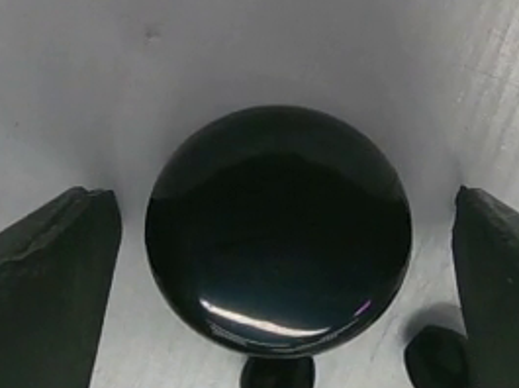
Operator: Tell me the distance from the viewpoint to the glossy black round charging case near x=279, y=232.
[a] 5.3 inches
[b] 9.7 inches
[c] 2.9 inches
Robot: [a] 5.3 inches
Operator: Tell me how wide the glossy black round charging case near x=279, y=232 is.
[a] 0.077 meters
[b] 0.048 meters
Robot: [b] 0.048 meters
